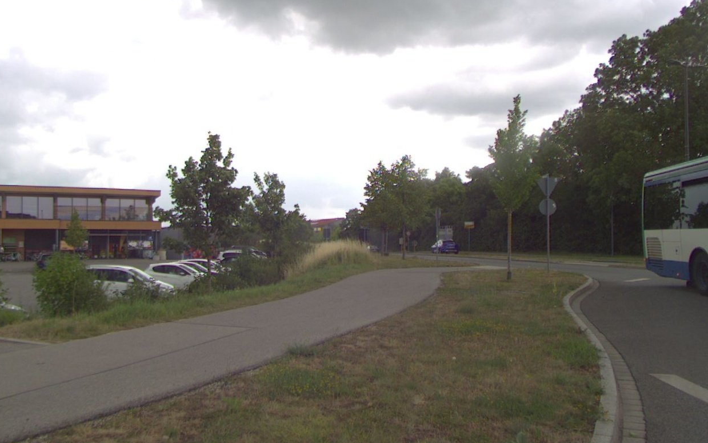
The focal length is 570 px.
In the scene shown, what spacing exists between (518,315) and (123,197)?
6676 cm

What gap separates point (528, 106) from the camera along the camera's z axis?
17.3 m

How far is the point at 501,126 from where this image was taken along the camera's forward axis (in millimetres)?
17214

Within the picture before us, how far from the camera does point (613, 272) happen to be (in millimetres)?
21105

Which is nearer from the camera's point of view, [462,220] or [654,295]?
[654,295]

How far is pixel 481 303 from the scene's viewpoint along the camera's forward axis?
1035 cm

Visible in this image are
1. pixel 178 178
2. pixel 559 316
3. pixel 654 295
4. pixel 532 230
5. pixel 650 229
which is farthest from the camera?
pixel 532 230

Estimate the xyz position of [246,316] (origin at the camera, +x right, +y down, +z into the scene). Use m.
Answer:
(-1.82, 1.54, 9.36)

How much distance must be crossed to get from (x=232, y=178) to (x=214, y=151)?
152 centimetres

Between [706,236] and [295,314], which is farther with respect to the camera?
[706,236]

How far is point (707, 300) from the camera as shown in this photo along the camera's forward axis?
12.0 meters

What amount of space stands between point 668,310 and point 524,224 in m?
46.0

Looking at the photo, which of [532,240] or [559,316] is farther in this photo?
[532,240]

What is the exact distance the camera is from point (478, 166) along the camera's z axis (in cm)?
7151

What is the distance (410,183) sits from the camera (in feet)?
113

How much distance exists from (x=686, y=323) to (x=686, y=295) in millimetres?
4048

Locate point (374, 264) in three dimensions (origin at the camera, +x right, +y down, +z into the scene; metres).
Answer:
(0.88, 1.89, 26.33)

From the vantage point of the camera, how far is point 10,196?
203 ft

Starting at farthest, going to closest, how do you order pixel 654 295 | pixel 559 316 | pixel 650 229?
1. pixel 650 229
2. pixel 654 295
3. pixel 559 316

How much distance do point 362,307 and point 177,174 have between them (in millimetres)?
12533

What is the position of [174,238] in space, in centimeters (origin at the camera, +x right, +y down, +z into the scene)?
(-628, 58, 1933)

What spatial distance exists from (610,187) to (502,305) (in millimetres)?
32289

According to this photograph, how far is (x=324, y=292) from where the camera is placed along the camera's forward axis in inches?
524
